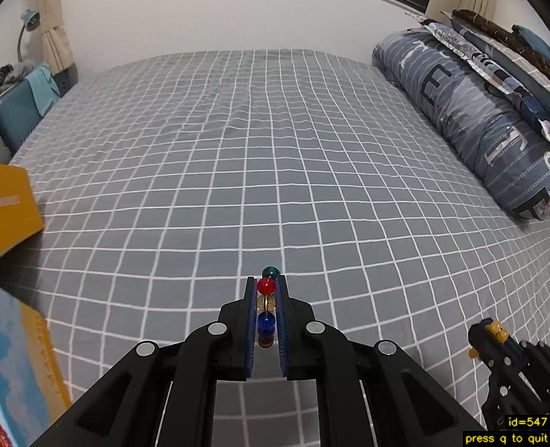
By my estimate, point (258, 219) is 11.9 in from the camera.
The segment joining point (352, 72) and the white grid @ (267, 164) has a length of 26.7 in.
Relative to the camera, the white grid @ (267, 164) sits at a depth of 15.0 in.
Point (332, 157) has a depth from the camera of 16.6 in.
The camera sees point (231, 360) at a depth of 2.4 in.
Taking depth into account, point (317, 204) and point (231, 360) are 11.3 in apart.
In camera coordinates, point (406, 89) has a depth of 27.1 in.
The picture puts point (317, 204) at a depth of 13.0 in.
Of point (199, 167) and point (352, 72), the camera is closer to point (199, 167).
